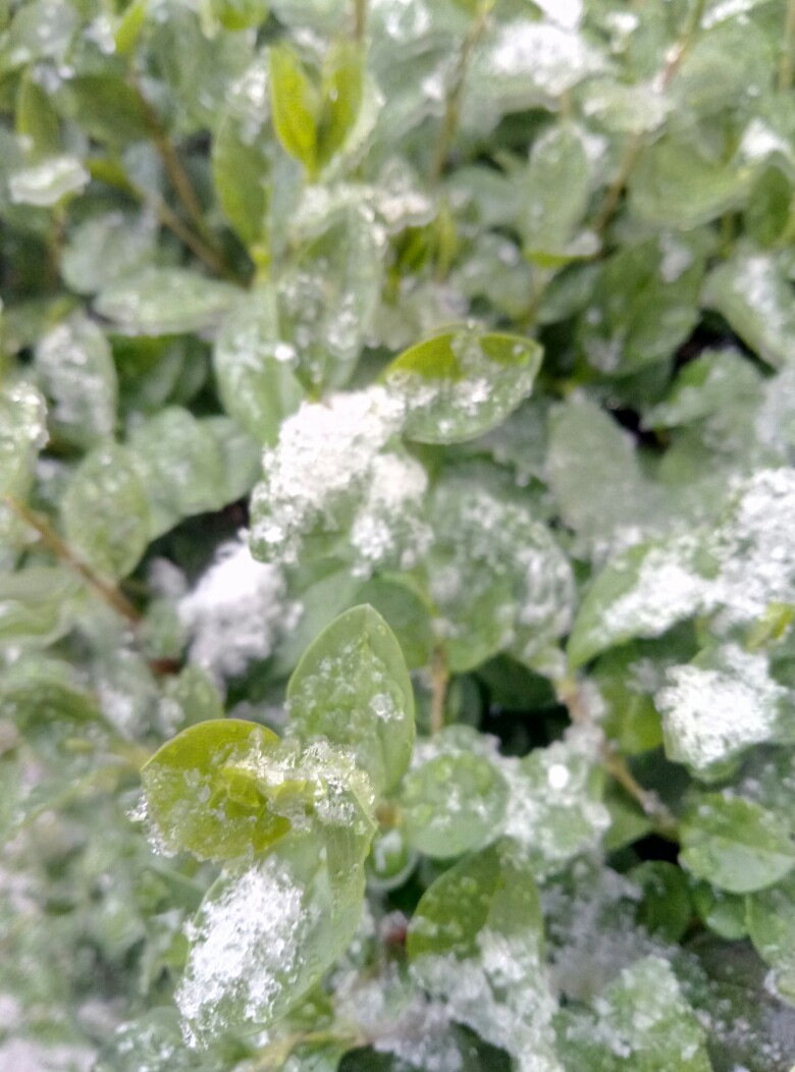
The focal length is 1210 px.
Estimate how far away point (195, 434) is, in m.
0.22
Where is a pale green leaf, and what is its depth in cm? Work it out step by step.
Location: (357, 694)
Opposite edges: (334, 621), (384, 788)
Span in pixels = sqrt((384 - 334)^2 + (788 - 621)^2) = 174 px
True span ≈ 2.4 cm
Distance = focal length * true span / span in pixels = 1210 * 2.4 / 174 = 16.7 cm
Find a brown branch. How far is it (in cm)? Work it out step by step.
Location: (618, 763)
Opposite edges: (558, 683), (675, 839)
Span in pixels = sqrt((675 - 558)^2 + (839 - 683)^2) = 195 px
True span ≈ 3.1 cm
Distance = focal length * true span / span in pixels = 1210 * 3.1 / 195 = 19.2 cm
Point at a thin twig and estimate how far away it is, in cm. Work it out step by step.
Location: (170, 160)
Opposite edges: (133, 78), (205, 234)
Span in pixels = sqrt((205 - 133)^2 + (234 - 78)^2) = 172 px
True span ≈ 3.4 cm
Distance = focal length * true span / span in pixels = 1210 * 3.4 / 172 = 23.9 cm
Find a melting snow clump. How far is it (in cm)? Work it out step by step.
Location: (245, 950)
Opposite edges: (194, 1042), (287, 866)
Span in pixels = sqrt((287 - 194)^2 + (1042 - 866)^2) = 199 px
True span ≈ 2.6 cm
Distance = focal length * true span / span in pixels = 1210 * 2.6 / 199 = 15.8 cm
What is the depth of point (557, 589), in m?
0.20
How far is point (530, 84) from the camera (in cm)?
21.4
